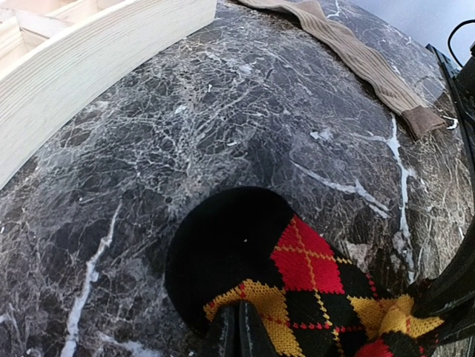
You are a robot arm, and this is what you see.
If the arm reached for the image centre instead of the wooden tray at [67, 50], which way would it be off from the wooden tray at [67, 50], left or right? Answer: Right.
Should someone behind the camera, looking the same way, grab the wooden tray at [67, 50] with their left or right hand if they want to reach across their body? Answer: Right.
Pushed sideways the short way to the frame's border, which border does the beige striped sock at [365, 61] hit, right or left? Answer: Right.
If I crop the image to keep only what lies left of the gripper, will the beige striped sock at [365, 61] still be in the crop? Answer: No.
